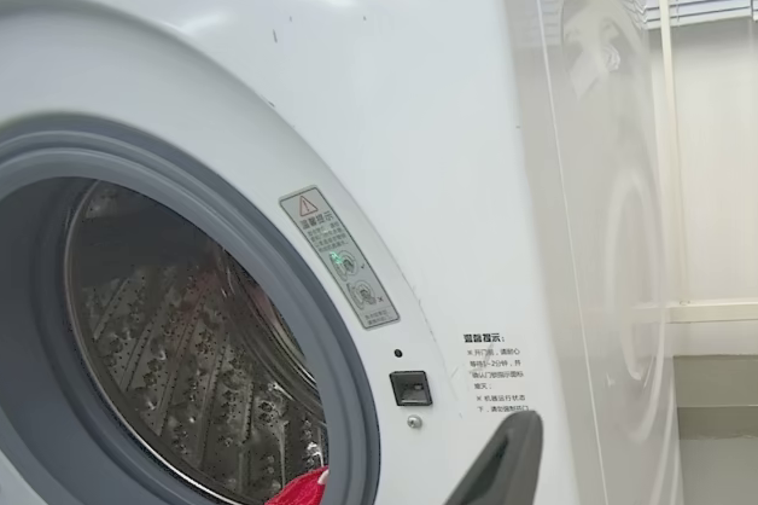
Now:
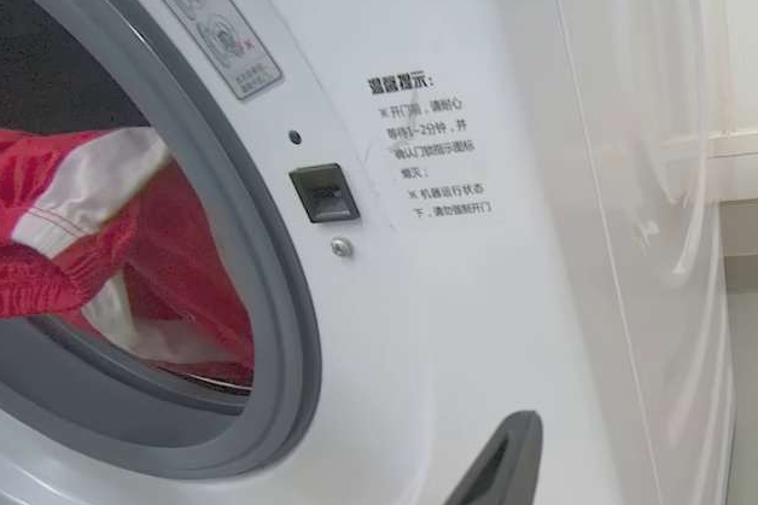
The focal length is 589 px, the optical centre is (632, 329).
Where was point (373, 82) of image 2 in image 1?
[466, 336]
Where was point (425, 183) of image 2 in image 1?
[488, 392]
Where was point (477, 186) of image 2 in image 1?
[521, 396]
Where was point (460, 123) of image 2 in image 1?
[516, 362]
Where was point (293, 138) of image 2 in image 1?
[397, 353]
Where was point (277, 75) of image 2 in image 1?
[395, 317]
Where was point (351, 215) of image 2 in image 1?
[427, 403]
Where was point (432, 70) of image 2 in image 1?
[503, 333]
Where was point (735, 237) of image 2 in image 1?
[687, 390]
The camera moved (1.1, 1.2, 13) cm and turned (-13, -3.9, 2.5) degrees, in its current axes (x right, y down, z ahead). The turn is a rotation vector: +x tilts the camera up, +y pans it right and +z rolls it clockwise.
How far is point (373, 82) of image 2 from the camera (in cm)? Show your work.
In image 1: (466, 336)
Lens distortion: small
Without the rotation = (466, 336) rotated by (13, 3.9, -2.5) degrees = (503, 208)
Shift in x = 503 - 373 = 130 px
Pixels from centre = 503 - 632 = -129 px
Depth = (focal length · move right - pixels from centre · move ahead) / shift = (589 · 1.1 - (-129) · 13) / 130 = (647.9 - (-1677)) / 130 = 2324.9 / 130 = 17.9 cm
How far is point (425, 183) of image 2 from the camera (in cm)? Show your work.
In image 1: (488, 392)
Lens distortion: small
Without the rotation = (488, 392) rotated by (13, 3.9, -2.5) degrees = (530, 263)
Shift in x = 530 - 425 = 105 px
Pixels from centre = 530 - 632 = -102 px
Depth = (focal length · move right - pixels from centre · move ahead) / shift = (589 · 1.1 - (-102) · 13) / 105 = (647.9 - (-1326)) / 105 = 1973.9 / 105 = 18.8 cm
